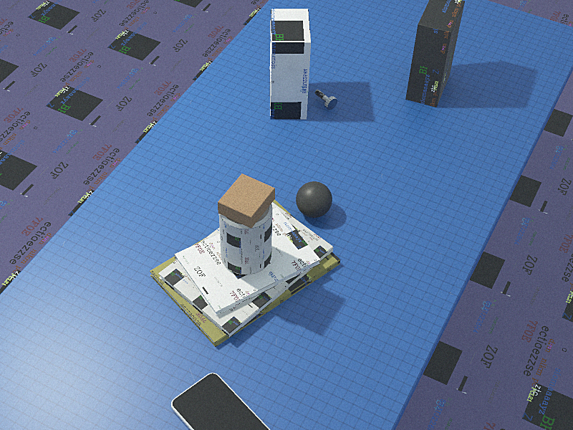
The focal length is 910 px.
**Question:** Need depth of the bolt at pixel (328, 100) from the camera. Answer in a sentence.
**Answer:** From the lens, the bolt at pixel (328, 100) is about 1.58m away.

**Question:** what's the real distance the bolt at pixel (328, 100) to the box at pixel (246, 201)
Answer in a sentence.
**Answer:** The actual distance between the bolt at pixel (328, 100) and the box at pixel (246, 201) is close to 0.42m.

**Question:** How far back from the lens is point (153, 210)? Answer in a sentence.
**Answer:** Point (153, 210) appears at a camera distance of 1.44m.

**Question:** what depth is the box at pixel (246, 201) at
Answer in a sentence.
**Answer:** The scene depth at the box at pixel (246, 201) is 1.23m.

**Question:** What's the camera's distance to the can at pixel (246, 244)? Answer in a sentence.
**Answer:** The camera is separated from the can at pixel (246, 244) by 1.26m.

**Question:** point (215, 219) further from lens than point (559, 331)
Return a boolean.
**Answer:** false

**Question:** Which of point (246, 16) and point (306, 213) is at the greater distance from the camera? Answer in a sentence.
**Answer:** Of point (246, 16) and point (306, 213), the more distant from the viewpoint is point (246, 16).

